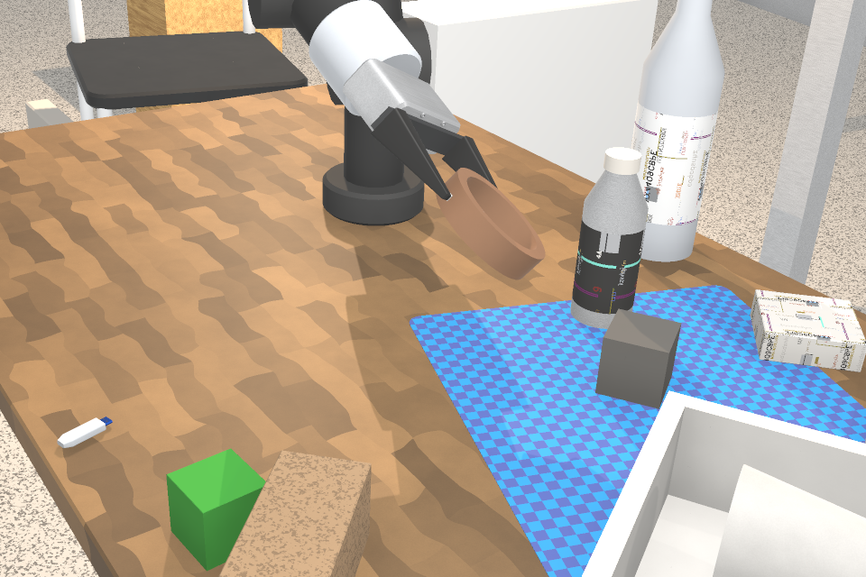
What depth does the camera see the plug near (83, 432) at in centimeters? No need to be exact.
74cm.

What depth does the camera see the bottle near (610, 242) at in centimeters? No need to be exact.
88cm.

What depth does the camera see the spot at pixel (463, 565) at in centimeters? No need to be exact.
65cm.

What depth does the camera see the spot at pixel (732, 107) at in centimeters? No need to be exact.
364cm.

